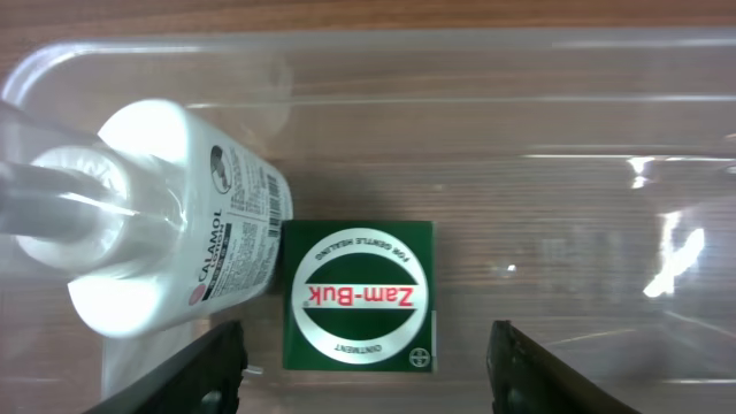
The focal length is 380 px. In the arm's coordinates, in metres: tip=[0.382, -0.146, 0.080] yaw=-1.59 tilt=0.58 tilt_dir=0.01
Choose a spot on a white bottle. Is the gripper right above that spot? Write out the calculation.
White bottle: at (156, 211)
Spot straight below the gripper: (368, 308)
Error right in the picture: about -0.046 m
Error up in the picture: about 0.030 m
Picture right, in the arm's axes = (cos(yaw), sin(yaw)) = (cos(-1.59), sin(-1.59)) = (-0.019, -1.000)
Picture up, in the arm's axes = (-sin(yaw), cos(yaw)) = (1.000, -0.019)
Move = error right * picture right + error up * picture up = -0.046 * (-0.019, -1.000) + 0.030 * (1.000, -0.019) = (0.031, 0.045) m
Goal = tip + move = (0.382, -0.146) + (0.031, 0.045) = (0.413, -0.101) m
Distance to move = sqrt(0.031^2 + 0.045^2) = 0.055 m
Lined up (within 0.02 m)? 0.055 >= 0.02, so no
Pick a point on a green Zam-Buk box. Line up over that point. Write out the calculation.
Green Zam-Buk box: at (359, 263)
Spot straight below the gripper: (368, 308)
Error right in the picture: about -0.003 m
Error up in the picture: about 0.018 m
Picture right, in the arm's axes = (cos(yaw), sin(yaw)) = (cos(-1.59), sin(-1.59)) = (-0.019, -1.000)
Picture up, in the arm's axes = (-sin(yaw), cos(yaw)) = (1.000, -0.019)
Move = error right * picture right + error up * picture up = -0.003 * (-0.019, -1.000) + 0.018 * (1.000, -0.019) = (0.018, 0.003) m
Goal = tip + move = (0.382, -0.146) + (0.018, 0.003) = (0.400, -0.143) m
Distance to move = sqrt(0.018^2 + 0.003^2) = 0.018 m
Lined up to begin with (within 0.02 m)? 0.018 < 0.02, so yes
